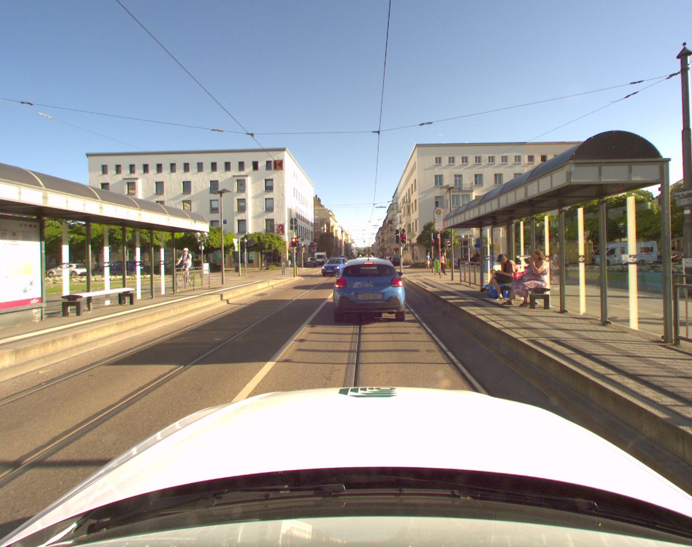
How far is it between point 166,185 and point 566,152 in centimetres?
5862

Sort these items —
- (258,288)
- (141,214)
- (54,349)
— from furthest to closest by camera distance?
(258,288)
(141,214)
(54,349)

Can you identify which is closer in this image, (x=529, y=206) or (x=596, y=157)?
(x=596, y=157)

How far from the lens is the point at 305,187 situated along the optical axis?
230ft

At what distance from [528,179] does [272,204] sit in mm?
50212

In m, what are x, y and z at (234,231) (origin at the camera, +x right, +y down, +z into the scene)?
(-16.76, -6.38, 53.37)

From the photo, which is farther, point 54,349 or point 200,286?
point 200,286

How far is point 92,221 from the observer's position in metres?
9.26

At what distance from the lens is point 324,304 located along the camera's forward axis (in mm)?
11279

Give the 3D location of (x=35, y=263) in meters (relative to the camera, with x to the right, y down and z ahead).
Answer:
(-6.55, -0.22, 7.72)

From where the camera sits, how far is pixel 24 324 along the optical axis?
750cm

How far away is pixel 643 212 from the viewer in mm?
38248

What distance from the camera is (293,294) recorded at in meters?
14.7

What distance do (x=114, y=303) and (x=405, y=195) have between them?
62.0 meters

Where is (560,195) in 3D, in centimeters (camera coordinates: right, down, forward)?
(461, -165, 717)

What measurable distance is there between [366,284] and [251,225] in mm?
48253

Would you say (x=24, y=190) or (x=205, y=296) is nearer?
(x=24, y=190)

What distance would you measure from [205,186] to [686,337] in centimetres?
5671

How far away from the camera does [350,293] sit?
7.89 m

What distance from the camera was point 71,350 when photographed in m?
5.96

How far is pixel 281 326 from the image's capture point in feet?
26.1

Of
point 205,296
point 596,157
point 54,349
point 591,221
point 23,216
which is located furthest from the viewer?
point 591,221

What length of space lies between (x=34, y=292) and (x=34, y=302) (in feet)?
0.78
